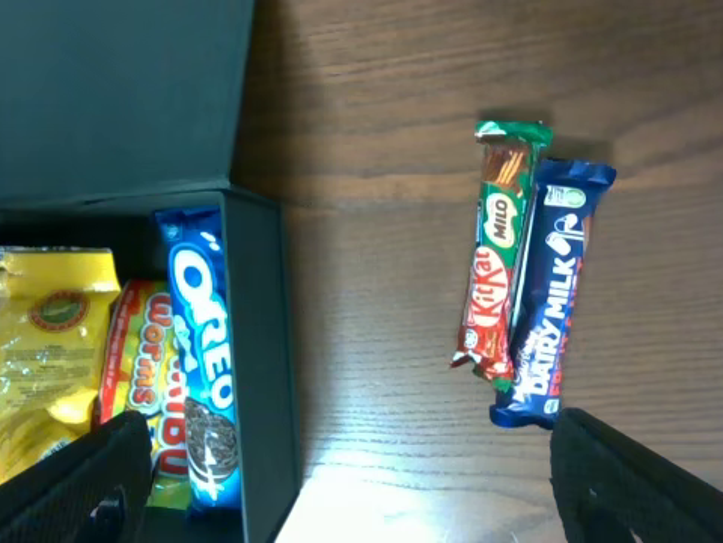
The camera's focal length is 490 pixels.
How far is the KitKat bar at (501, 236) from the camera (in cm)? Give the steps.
Actual size ≈ 13.6 cm
Endpoints: (487, 379), (514, 122)
Size in pixels = √((514 - 487)² + (379 - 122)²) = 258 px
Distance from the camera = focal length × actual size / size in pixels = 490 × 13.6 / 258 = 25.8 cm
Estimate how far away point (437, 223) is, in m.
0.282
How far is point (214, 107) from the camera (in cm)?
23.5
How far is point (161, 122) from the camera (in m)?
0.238
